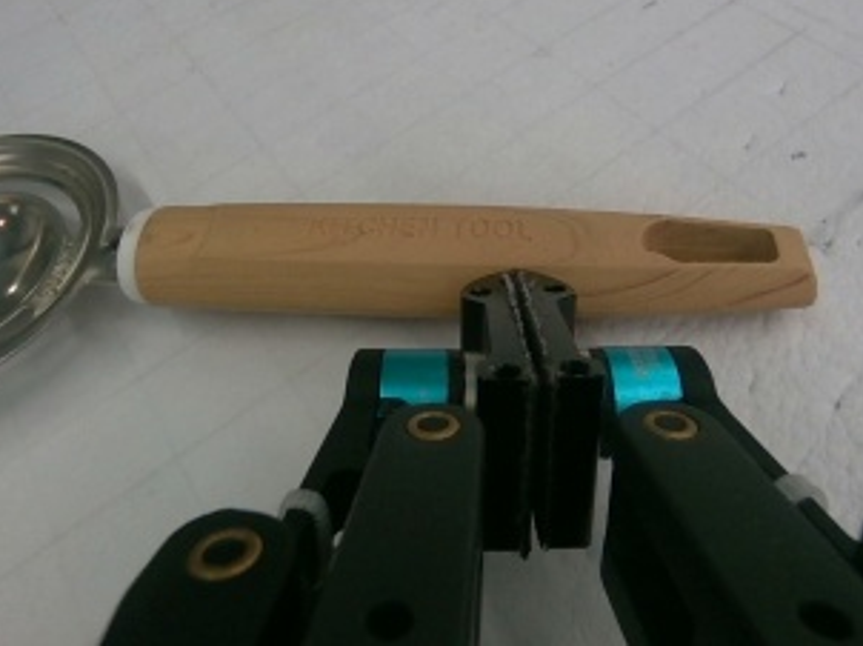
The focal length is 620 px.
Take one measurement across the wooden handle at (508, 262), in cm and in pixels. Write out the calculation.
True span ~ 12.3 cm
Opposite edges: (124, 254), (812, 270)
Span in the image = sqrt((812 - 124)**2 + (270 - 254)**2) = 688 px
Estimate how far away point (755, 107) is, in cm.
13.6
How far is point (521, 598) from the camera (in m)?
0.092
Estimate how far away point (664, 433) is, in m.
0.065
